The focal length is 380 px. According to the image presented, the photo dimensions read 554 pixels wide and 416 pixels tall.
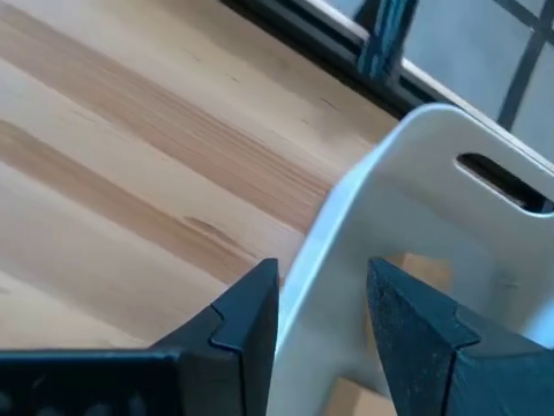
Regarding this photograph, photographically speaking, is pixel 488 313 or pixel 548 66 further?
pixel 548 66

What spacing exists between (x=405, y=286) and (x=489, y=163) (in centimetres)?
18.0

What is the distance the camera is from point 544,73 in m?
1.178

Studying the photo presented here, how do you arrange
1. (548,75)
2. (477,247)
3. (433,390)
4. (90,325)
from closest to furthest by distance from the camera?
(433,390) → (90,325) → (477,247) → (548,75)

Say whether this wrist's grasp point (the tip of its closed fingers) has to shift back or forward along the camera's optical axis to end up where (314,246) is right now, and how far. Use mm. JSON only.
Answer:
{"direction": "forward", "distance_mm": 70}

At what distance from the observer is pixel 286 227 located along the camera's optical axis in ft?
0.706

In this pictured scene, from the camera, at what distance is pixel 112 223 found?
0.195 m

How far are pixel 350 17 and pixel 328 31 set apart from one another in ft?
0.056

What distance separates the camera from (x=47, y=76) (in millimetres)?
199

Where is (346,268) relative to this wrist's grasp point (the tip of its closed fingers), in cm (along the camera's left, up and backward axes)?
(-2.6, -1.6, -10.8)

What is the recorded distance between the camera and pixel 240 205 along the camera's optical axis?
21.2 centimetres

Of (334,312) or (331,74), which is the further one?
(331,74)

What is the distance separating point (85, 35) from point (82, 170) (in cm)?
7.6

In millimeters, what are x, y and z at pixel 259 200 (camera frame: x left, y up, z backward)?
(10, 4, -214)

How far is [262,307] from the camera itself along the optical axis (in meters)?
0.076

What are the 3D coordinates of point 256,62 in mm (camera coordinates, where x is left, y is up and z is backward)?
(12, 88, -229)

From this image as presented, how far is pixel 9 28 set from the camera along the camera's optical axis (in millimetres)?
199

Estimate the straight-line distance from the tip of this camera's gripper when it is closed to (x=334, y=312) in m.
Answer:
0.112

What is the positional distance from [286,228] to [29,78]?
0.156 metres

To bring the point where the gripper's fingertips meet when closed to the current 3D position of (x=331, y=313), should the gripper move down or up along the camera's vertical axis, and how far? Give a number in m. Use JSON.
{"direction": "down", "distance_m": 0.041}

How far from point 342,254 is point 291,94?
102 mm

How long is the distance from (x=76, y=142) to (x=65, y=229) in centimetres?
4.5

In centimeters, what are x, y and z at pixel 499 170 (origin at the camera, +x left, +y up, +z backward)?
(-13.7, 2.3, -22.5)

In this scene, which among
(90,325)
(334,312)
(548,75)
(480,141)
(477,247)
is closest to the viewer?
(480,141)

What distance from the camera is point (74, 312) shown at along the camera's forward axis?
7.24 inches

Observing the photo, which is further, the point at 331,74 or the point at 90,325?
the point at 331,74

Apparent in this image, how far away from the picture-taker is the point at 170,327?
19.3 centimetres
